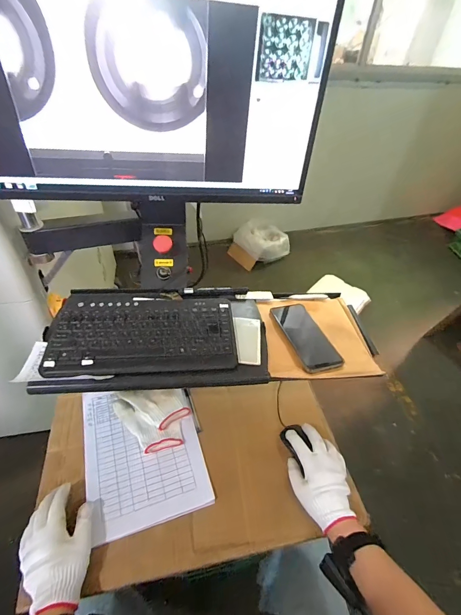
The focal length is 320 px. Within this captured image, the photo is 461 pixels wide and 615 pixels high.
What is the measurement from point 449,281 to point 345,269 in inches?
26.61

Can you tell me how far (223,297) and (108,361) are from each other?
0.848 feet

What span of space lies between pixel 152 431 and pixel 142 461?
0.054 meters

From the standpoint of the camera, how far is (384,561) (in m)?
0.440

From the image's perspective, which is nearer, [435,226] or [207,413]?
[207,413]

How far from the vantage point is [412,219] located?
2.209 meters

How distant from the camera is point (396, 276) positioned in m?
2.209

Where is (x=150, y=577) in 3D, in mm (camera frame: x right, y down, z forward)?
(-123, 418, 490)

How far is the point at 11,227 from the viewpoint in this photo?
0.680m

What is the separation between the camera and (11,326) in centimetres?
98.7

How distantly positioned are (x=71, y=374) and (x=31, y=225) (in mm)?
397

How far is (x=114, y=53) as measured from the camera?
44.1cm

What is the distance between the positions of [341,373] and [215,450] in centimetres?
28.5

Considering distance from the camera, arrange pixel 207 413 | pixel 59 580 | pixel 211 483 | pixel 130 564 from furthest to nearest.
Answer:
pixel 207 413
pixel 211 483
pixel 130 564
pixel 59 580

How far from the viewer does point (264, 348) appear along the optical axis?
0.571 meters

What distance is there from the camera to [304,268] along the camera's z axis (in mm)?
2246

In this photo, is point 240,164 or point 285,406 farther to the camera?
point 285,406

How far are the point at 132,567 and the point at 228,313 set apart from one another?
1.428ft

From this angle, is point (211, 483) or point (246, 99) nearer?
point (246, 99)

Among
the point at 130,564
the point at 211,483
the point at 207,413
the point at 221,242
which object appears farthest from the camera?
the point at 221,242

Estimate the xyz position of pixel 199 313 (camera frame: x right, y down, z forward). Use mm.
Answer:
(-60, 11, 601)

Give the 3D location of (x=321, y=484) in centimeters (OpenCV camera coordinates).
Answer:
(15.5, 30.2, 53.8)

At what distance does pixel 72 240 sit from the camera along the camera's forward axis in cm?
77.0
